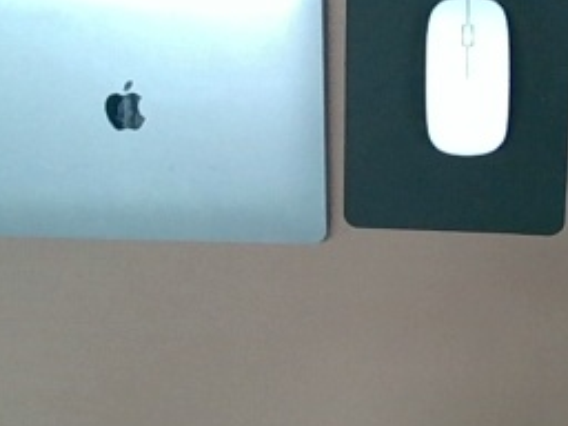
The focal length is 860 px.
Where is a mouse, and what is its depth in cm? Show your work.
Position in the image: (469, 34)
Edges: (427, 76), (509, 76)
Size in pixels = 509 - 427 = 82 px
Actual size ≈ 5.8 cm
Depth = focal length * actual size / size in pixels = 860 * 5.8 / 82 = 60.8 cm
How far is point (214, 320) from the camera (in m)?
0.68
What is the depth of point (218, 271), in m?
0.67
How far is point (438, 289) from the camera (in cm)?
65.4
